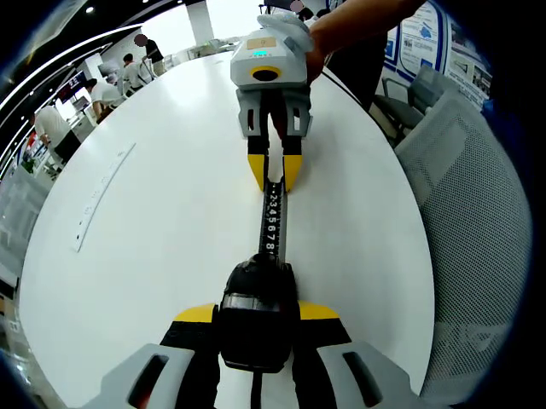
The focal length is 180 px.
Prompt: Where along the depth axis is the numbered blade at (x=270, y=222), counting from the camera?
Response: It's 20.3 centimetres away.

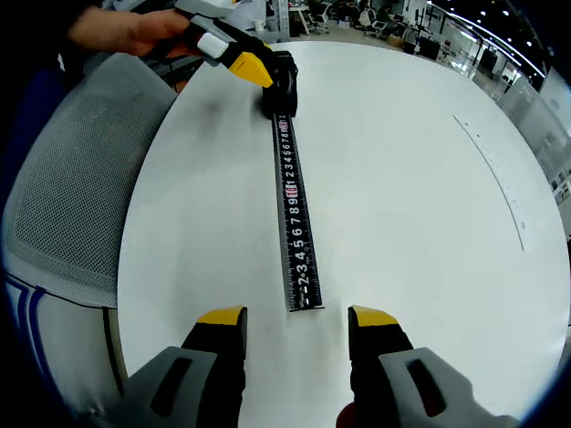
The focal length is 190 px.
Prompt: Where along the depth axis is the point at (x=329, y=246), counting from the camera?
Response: It's 16.2 centimetres away.

